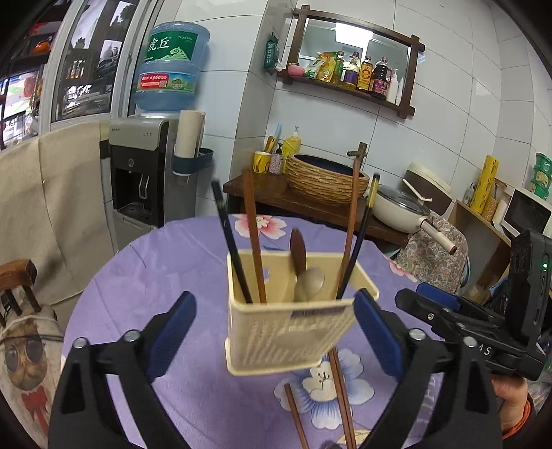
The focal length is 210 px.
So which is further, point (361,200) or the spoon near (309,282)? Answer in a sentence.
=> Of point (361,200) and the spoon near (309,282), the one with the larger depth is point (361,200).
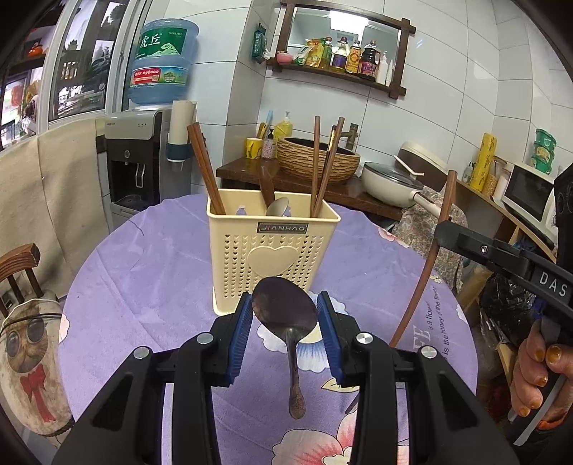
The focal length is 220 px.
So which is further, point (234,347) or point (144,226)? Answer in a sentence.
=> Of point (234,347) and point (144,226), the one with the larger depth is point (144,226).
